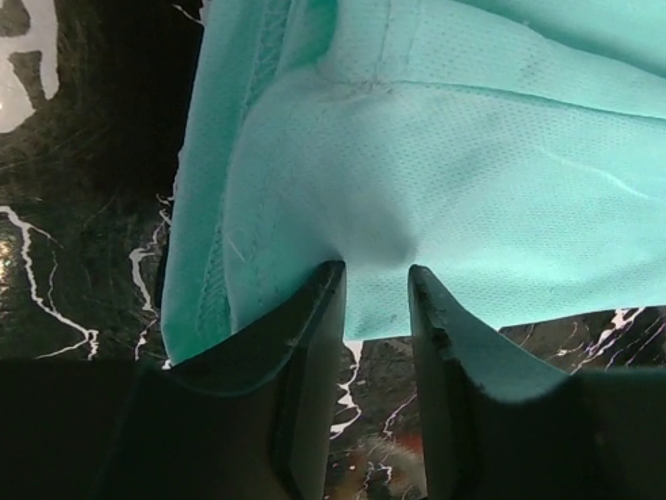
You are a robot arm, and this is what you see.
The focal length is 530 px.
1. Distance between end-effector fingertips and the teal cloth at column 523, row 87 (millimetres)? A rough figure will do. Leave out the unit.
65
